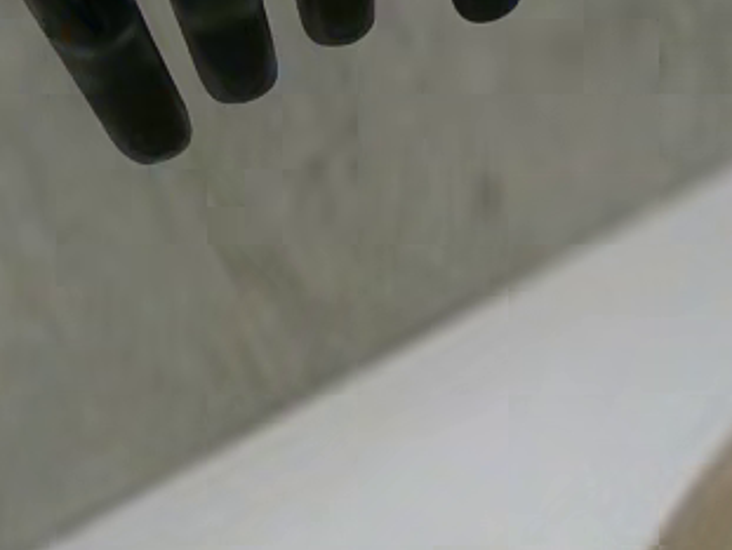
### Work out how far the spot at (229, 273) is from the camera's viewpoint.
66.8 cm

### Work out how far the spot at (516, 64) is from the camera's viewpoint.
72.8 cm

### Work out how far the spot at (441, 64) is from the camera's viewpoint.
70.7 cm

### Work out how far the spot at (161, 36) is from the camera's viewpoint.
63.9 cm

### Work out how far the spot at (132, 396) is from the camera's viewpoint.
65.2 cm

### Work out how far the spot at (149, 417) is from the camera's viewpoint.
65.6 cm

